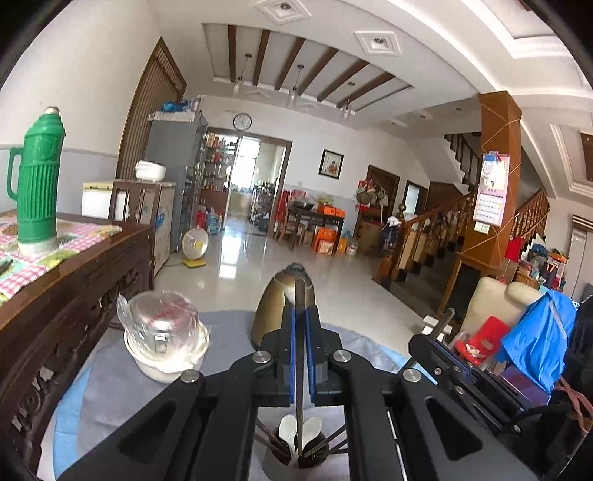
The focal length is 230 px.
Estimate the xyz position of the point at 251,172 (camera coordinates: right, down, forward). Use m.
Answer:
(-0.936, -1.667, 4.416)

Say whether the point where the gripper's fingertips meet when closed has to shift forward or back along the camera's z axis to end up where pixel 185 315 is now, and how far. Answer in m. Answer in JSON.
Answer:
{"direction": "forward", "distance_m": 0.241}

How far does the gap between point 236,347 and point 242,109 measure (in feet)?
14.75

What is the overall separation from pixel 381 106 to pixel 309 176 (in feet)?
6.87

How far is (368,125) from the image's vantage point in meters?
3.96

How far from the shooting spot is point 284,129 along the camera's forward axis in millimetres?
4069

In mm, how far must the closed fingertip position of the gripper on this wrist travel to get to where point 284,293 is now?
383

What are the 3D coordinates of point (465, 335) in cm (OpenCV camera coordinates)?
(132.6, 63.8, 134.8)

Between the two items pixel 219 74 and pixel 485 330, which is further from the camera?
pixel 219 74

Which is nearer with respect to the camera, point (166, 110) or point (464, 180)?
point (166, 110)

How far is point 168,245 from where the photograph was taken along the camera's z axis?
2.31 m

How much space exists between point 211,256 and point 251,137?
2.60 m

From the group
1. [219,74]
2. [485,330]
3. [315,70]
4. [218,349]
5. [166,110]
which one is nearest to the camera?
[218,349]

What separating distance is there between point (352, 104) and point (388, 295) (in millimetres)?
3230

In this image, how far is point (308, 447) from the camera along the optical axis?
237 mm

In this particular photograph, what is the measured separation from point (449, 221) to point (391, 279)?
151.4cm

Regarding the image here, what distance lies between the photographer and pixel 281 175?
14.362ft

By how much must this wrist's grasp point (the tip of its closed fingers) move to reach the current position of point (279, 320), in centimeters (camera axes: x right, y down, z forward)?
(-4.0, 11.9, 38.4)

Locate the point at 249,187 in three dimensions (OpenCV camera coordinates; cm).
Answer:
(-97.2, -137.8, 450.7)

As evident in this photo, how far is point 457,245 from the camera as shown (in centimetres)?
316.1

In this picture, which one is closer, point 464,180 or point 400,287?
point 400,287

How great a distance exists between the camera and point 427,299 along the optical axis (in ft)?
8.00

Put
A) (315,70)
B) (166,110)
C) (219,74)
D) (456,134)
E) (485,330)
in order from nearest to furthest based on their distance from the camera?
1. (485,330)
2. (166,110)
3. (315,70)
4. (219,74)
5. (456,134)

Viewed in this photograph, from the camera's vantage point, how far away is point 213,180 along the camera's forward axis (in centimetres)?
408.0

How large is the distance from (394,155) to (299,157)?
236.4cm

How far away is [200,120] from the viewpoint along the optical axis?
2371mm

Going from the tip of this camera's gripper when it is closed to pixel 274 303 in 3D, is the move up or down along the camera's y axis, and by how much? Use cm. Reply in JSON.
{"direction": "down", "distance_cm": 8.0}
